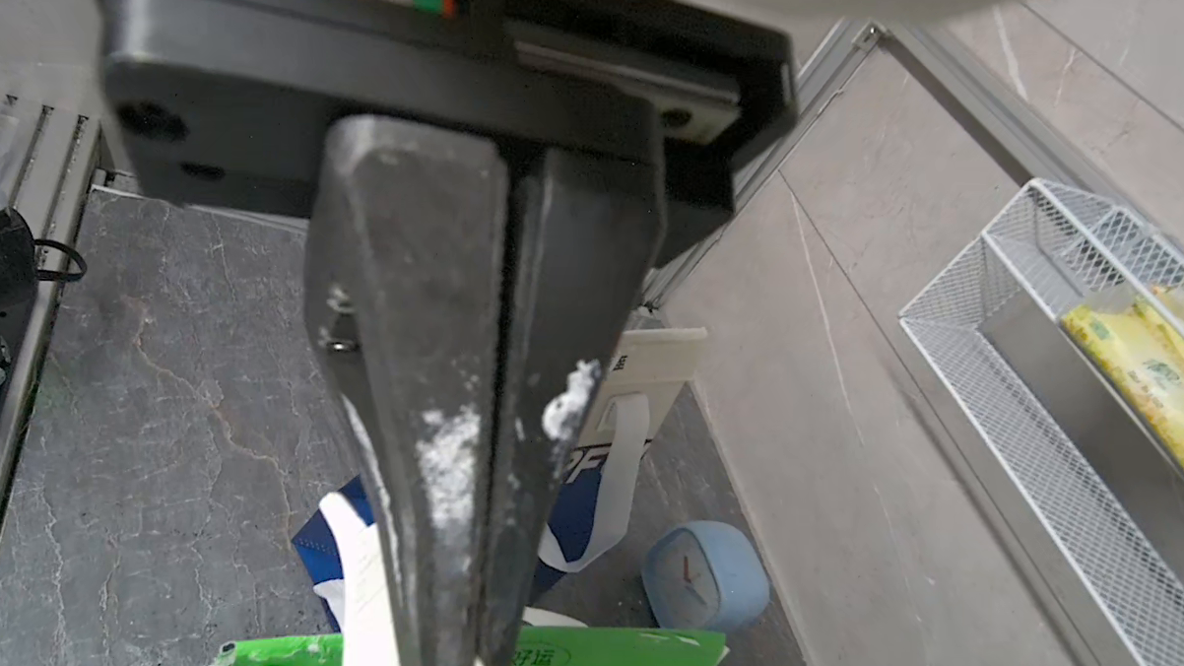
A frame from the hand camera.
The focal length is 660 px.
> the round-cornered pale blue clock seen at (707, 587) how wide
about 106 mm
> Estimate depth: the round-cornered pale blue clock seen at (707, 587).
about 574 mm
